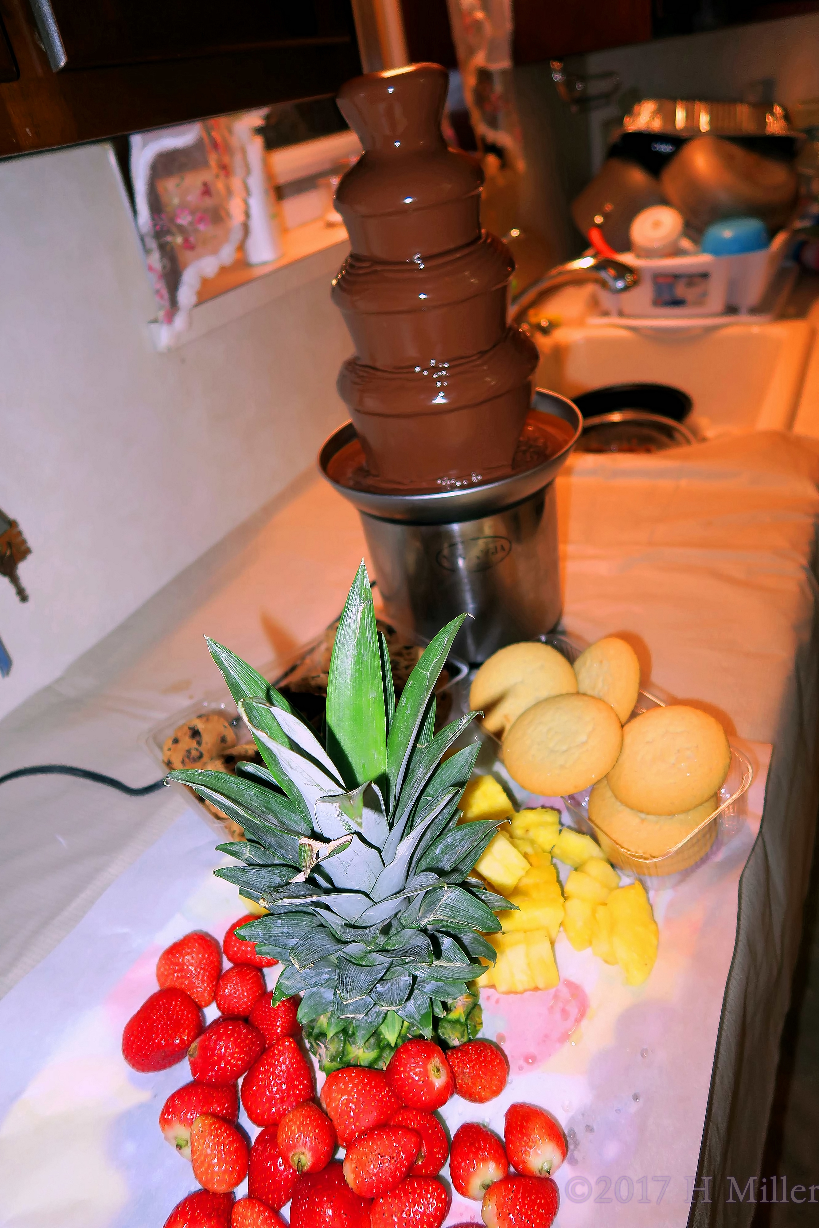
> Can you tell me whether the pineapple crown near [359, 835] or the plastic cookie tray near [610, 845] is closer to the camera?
The pineapple crown is the nearer one.
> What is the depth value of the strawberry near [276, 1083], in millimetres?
454 mm or so.
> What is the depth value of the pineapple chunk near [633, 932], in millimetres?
The depth is 492 mm.
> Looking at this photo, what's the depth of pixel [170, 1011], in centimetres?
Roughly 50.0 cm from the viewpoint.
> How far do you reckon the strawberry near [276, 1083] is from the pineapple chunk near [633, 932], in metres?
Around 0.201 m.
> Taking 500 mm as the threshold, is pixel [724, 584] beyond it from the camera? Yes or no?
yes
